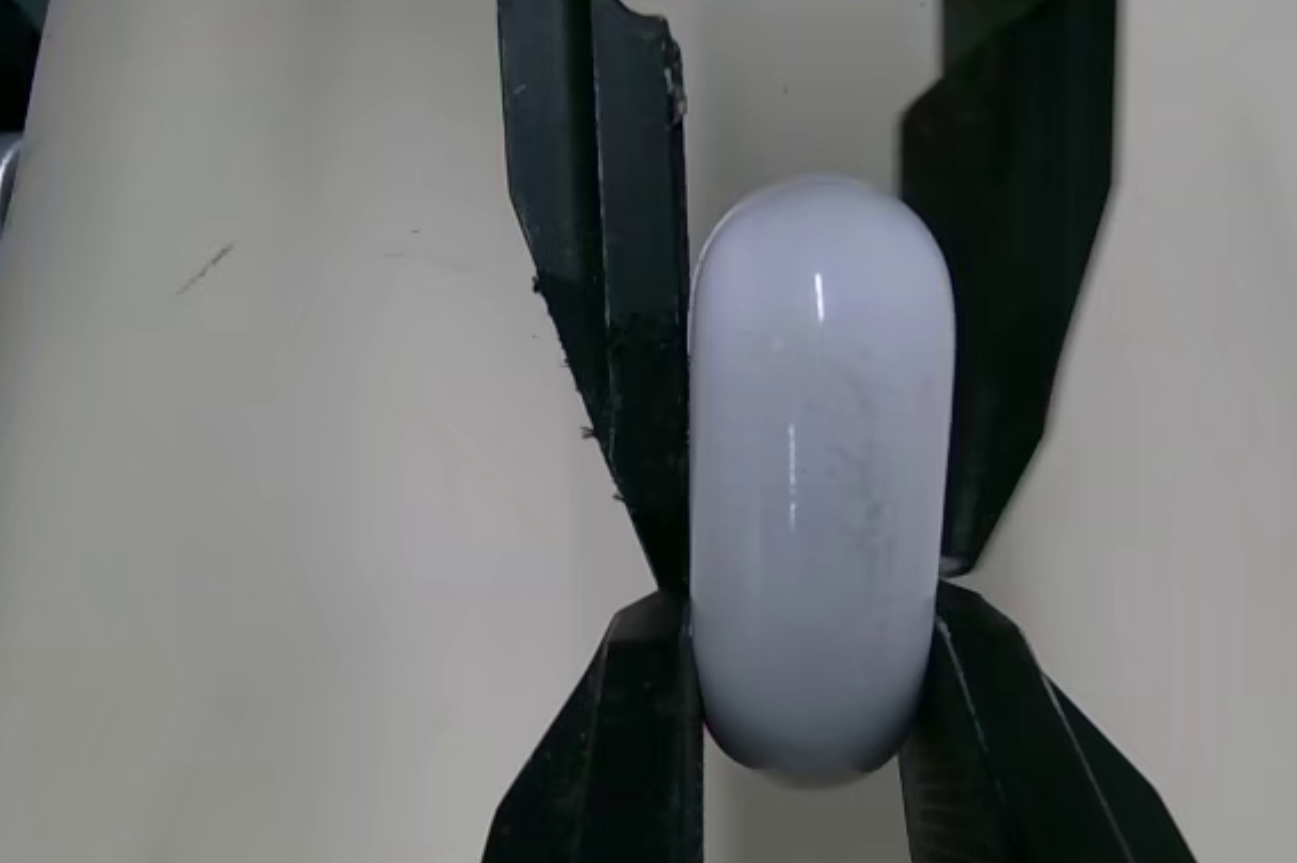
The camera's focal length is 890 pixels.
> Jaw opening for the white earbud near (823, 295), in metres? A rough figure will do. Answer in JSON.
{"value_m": 0.02}
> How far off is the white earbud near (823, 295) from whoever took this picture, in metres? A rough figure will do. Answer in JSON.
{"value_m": 0.07}
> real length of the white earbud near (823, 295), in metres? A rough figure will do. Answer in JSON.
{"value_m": 0.05}
